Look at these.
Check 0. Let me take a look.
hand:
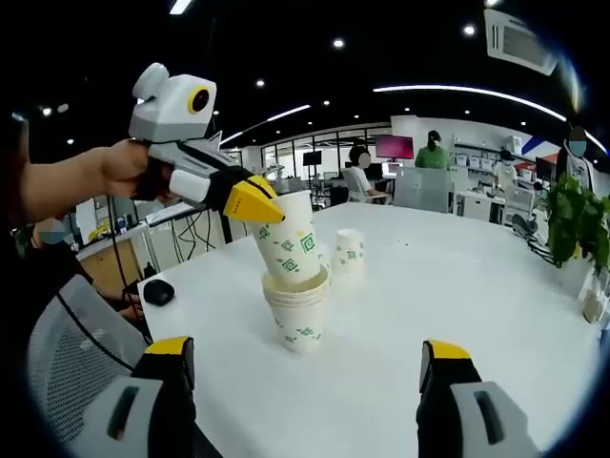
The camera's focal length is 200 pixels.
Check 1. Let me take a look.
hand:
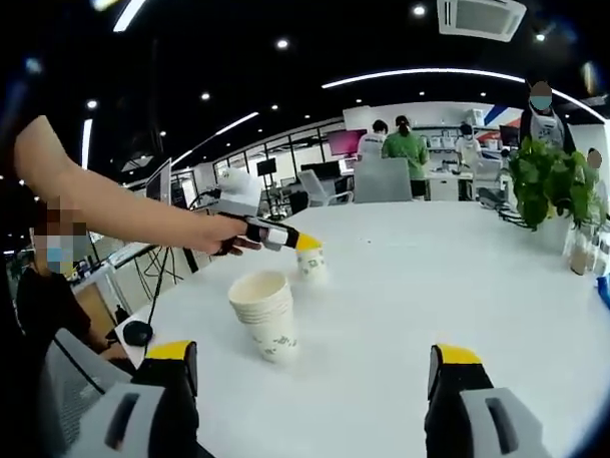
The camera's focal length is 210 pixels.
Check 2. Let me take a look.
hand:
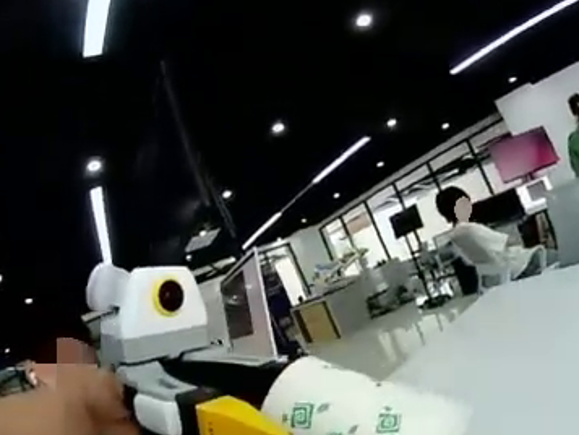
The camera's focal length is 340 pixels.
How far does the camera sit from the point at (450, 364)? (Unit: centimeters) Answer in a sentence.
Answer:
The camera is 62.0 centimetres from the point at (450, 364).
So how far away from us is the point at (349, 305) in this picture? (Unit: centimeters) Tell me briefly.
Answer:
Looks like 498.9 centimetres.
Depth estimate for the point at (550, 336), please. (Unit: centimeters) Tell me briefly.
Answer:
Looks like 48.2 centimetres.
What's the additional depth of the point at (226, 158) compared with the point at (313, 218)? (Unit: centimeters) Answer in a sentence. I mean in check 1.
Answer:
The gap is 448.5 centimetres.
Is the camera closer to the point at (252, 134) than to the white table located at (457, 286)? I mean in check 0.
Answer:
Nope.
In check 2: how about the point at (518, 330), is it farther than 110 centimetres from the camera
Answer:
Nope.
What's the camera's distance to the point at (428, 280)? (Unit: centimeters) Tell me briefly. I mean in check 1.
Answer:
Somewhere near 34.4 centimetres.
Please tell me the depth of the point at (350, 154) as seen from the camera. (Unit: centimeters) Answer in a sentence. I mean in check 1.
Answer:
It's 305.9 centimetres away.
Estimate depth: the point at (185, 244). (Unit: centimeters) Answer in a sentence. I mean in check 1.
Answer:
The camera is 28.6 centimetres from the point at (185, 244).
